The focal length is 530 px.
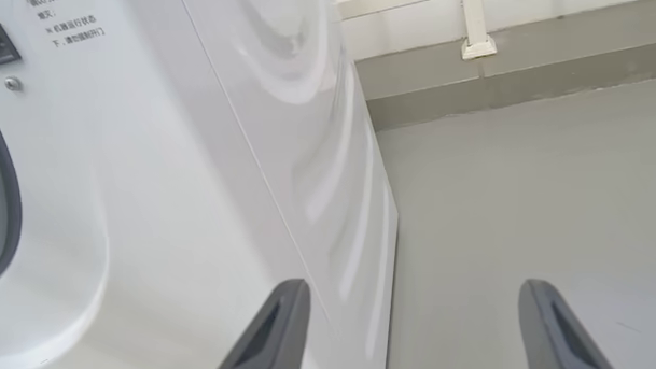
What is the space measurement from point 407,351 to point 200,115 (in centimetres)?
39.9

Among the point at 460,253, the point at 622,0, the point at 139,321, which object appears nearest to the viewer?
the point at 139,321

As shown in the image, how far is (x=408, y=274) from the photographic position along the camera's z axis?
0.686 m

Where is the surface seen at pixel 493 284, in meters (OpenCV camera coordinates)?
(0.203, 0.123, 0.618)

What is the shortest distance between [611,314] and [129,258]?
0.469 meters

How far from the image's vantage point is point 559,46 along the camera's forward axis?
0.952 meters

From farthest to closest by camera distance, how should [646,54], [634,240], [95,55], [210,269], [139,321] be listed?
[646,54]
[634,240]
[139,321]
[210,269]
[95,55]

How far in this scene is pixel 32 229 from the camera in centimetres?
37.8

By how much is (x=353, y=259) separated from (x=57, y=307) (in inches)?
9.80

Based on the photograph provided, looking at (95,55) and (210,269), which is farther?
(210,269)

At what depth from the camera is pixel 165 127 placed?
28.9cm

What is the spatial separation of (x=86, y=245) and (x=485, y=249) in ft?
1.571

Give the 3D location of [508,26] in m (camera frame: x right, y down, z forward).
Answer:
(0.380, -0.331, 1.076)

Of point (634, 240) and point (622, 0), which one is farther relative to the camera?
point (622, 0)

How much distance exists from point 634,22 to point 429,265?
25.90 inches

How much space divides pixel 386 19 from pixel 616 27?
17.74 inches

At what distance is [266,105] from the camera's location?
37.6 cm

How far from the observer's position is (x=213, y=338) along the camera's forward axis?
38.7 centimetres

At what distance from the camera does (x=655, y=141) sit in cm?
72.9

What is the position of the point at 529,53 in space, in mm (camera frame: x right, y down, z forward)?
(382, -249, 967)

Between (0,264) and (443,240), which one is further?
(443,240)

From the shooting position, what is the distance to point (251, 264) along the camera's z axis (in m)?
0.338

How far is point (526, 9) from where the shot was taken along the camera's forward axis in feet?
3.426
